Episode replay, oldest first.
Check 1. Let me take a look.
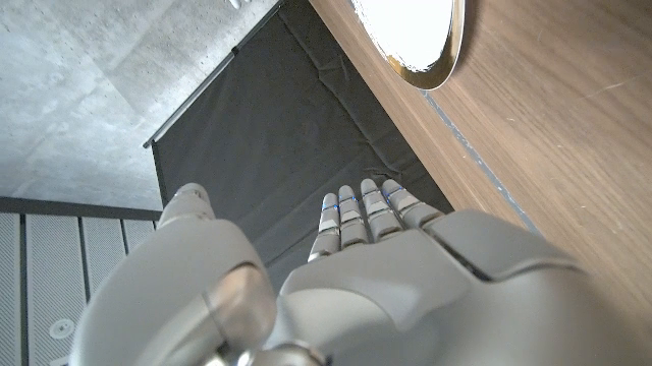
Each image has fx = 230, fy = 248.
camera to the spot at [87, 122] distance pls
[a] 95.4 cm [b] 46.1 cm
a
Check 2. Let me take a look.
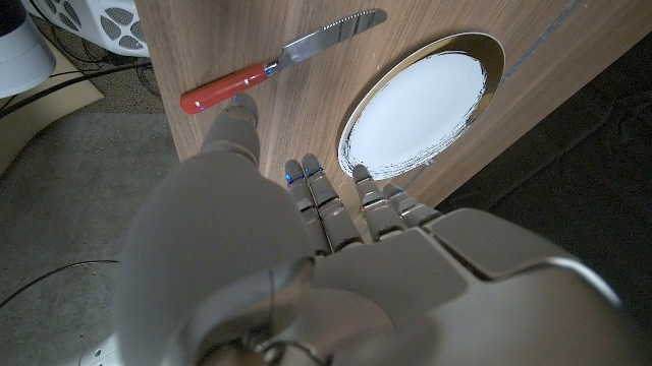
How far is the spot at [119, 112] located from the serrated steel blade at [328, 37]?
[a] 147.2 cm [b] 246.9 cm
a
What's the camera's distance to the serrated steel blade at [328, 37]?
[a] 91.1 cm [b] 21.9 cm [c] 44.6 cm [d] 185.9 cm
b
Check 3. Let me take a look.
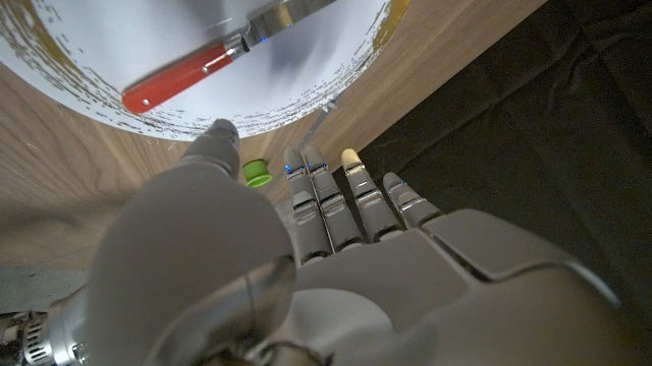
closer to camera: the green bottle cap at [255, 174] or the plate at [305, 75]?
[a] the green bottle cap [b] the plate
b
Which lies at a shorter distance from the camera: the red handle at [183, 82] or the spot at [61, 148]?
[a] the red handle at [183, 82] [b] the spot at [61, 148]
a
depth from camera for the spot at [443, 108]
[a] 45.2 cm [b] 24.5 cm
a
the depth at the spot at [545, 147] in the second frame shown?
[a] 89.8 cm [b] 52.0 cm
b
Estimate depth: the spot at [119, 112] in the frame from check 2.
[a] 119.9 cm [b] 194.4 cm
a
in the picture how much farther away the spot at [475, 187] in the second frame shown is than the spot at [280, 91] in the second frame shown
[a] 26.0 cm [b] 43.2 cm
b
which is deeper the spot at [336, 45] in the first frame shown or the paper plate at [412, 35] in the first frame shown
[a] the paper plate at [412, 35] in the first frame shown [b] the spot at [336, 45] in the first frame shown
b
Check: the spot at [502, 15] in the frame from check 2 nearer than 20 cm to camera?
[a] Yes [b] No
b
